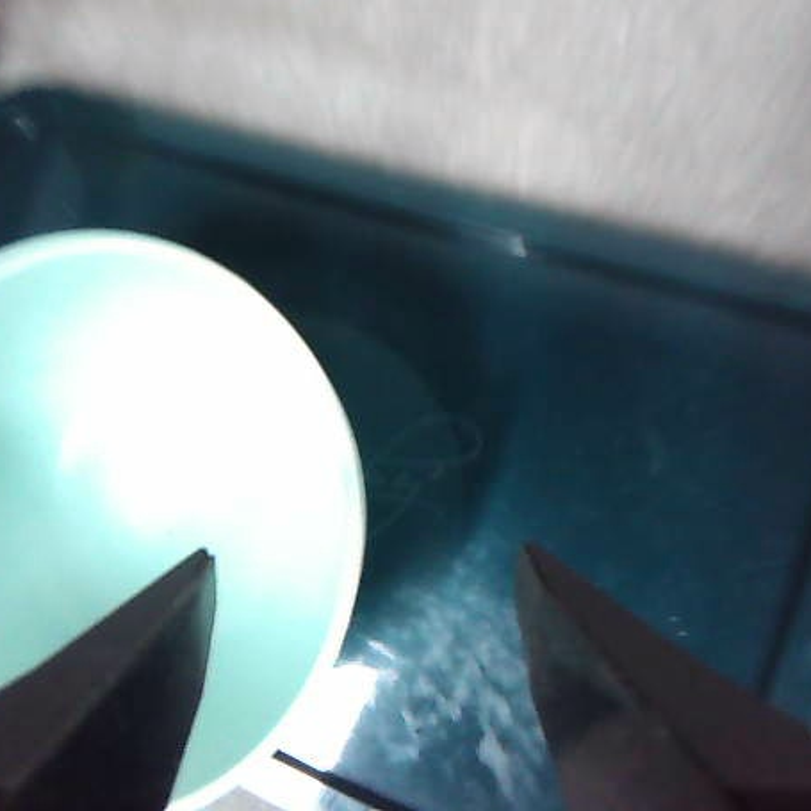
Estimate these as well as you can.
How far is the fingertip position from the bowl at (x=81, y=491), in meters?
Approximately 0.122 m.

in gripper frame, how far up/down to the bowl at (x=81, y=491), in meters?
0.034 m down.

